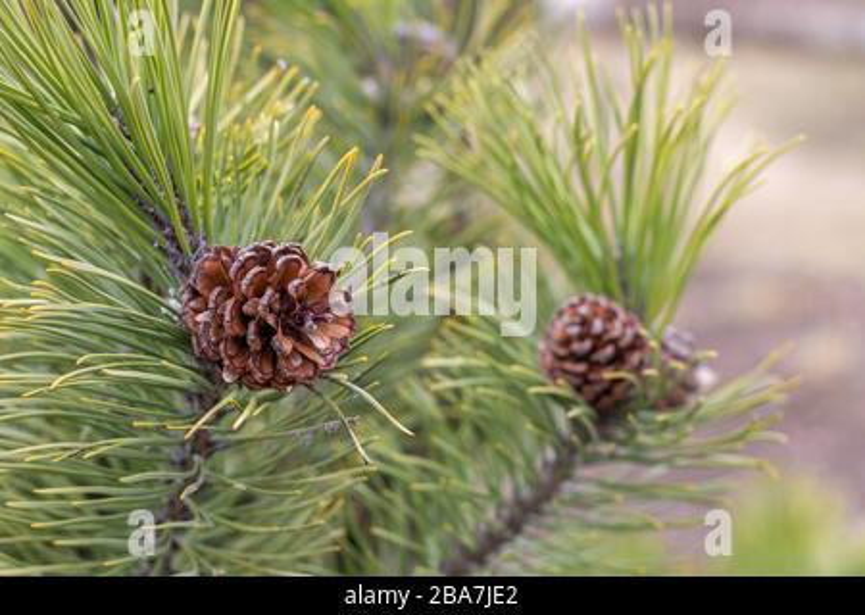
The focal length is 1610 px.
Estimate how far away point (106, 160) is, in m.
0.46
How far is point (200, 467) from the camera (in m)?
0.50
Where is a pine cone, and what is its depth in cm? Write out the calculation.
Location: (266, 314)
Edges: (187, 287), (346, 344)
Span in pixels = √((346 − 187)² + (344 − 287)²) = 169 px
Real span ≈ 4.8 cm
Distance = focal length × real span ÷ span in pixels = 1610 × 4.8 ÷ 169 = 45.7 cm
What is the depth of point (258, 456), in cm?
54.0
